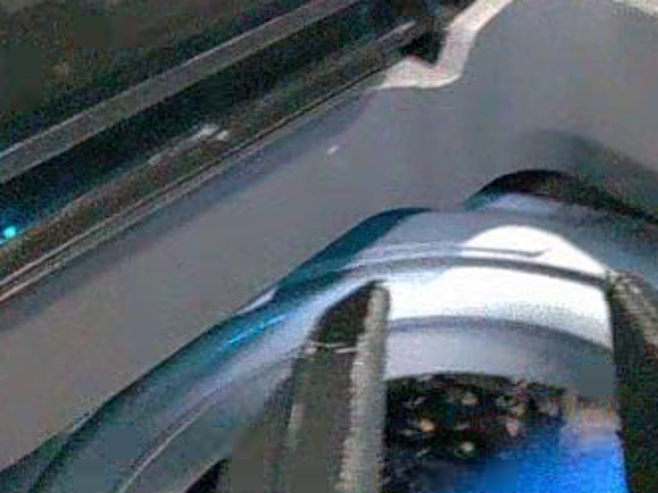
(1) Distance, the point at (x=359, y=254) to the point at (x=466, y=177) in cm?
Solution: about 6.9 cm
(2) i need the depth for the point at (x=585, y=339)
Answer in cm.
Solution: about 40.8 cm
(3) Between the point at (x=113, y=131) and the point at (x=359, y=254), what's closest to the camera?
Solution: the point at (x=113, y=131)
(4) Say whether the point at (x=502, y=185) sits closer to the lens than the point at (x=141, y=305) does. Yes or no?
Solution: no
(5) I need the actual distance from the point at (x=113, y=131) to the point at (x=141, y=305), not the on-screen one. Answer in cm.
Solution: about 6.9 cm
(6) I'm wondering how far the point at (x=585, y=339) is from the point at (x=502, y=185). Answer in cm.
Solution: about 9.0 cm
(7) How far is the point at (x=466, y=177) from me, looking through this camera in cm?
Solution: about 37.9 cm
